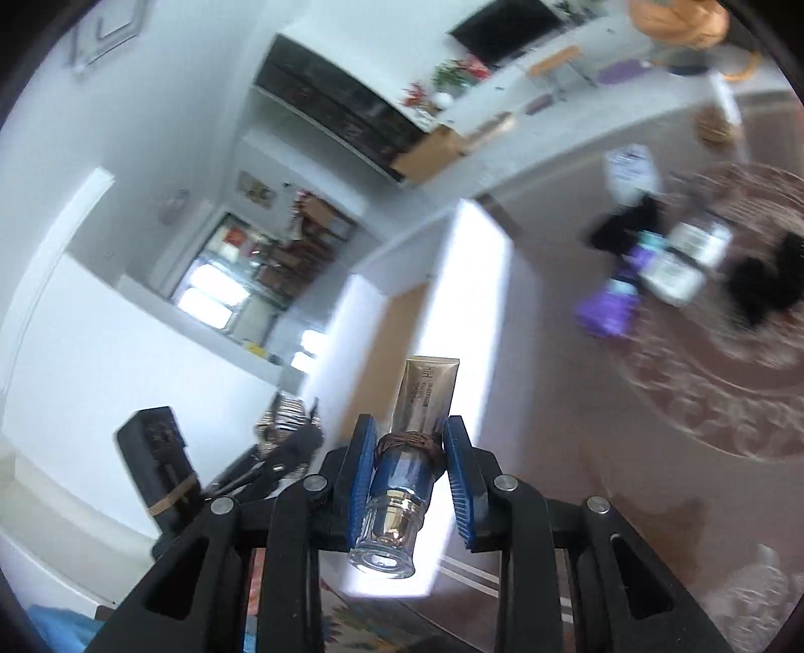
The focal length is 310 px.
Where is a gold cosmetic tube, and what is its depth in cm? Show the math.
Position in the image: (425, 397)
Opposite edges: (378, 458), (435, 471)
Size in pixels = √((435 - 378)² + (471 - 458)²) = 58 px
Physical size ≈ 2.1 cm
Depth = focal length · physical size / size in pixels = 310 · 2.1 / 58 = 11.2 cm
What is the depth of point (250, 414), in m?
2.235
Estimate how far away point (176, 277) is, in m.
3.718
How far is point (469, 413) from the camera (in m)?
0.313
